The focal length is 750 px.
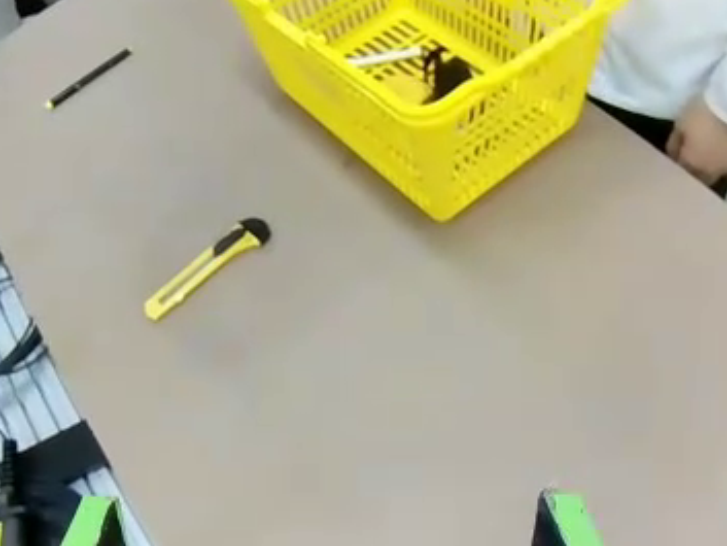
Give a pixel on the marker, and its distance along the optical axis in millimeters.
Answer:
[386,56], 816 millimeters

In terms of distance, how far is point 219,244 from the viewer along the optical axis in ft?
2.35

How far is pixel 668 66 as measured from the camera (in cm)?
73.5

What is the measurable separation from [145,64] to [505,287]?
554mm

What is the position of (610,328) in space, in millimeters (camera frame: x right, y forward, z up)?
(212, 620, -47)

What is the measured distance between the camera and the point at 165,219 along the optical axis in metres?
0.76

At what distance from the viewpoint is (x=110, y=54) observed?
0.94 metres

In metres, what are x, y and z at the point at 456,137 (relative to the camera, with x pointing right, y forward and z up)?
(0.073, 0.575, 0.106)

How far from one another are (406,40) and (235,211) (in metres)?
0.29

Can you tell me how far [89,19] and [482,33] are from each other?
22.72 inches

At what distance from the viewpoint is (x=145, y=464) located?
2.021 ft

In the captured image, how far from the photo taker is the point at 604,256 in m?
0.66

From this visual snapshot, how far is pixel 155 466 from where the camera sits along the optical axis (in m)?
0.61

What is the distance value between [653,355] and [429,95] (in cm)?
36.4

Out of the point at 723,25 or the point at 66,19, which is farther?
the point at 66,19

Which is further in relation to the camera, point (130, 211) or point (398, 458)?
point (130, 211)

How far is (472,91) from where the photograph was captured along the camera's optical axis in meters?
0.53

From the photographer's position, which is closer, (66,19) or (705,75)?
(705,75)
